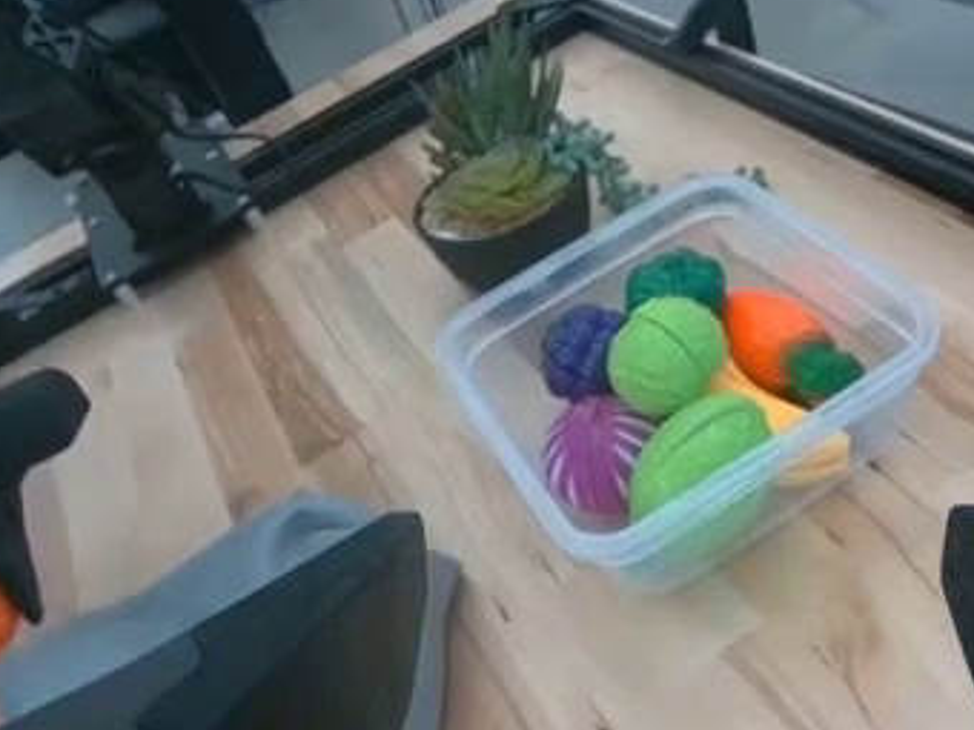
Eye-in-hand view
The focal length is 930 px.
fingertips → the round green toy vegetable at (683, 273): 0.33 m
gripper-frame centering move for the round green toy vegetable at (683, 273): 0.03 m to the right and 0.05 m down
